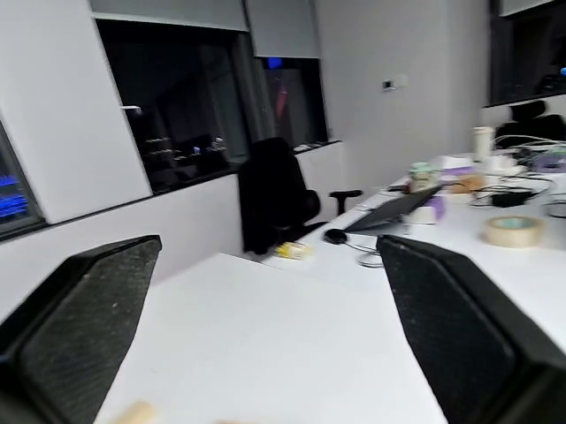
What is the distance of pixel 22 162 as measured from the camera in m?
1.116

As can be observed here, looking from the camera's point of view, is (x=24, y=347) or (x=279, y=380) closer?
(x=24, y=347)

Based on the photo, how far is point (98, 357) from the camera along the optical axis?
6.8 centimetres

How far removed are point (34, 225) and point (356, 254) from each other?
133.3 centimetres

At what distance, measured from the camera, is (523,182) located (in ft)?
3.225

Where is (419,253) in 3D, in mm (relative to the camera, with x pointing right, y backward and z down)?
(40, -75, 7)

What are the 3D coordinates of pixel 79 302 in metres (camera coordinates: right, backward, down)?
(-0.046, -0.063, 0.017)

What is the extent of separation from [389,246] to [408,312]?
2.2cm

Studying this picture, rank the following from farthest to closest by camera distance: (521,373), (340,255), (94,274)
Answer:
(340,255), (94,274), (521,373)

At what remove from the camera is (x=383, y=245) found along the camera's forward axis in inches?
3.80

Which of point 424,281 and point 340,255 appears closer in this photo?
point 424,281

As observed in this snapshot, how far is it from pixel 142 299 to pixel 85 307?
0.024m

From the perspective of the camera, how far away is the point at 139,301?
0.283 ft

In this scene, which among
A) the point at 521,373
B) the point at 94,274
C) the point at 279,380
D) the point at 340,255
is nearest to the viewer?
the point at 521,373

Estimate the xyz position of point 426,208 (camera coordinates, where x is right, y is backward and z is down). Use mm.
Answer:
(475, -844, -61)

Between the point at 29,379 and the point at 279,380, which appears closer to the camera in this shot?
the point at 29,379

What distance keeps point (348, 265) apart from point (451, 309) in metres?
0.688

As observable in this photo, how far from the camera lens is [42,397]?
0.052 metres

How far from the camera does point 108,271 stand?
7.3cm

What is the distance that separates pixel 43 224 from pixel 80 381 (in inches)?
58.19

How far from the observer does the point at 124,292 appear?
3.09 inches

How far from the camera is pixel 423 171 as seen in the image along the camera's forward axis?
99.0 centimetres
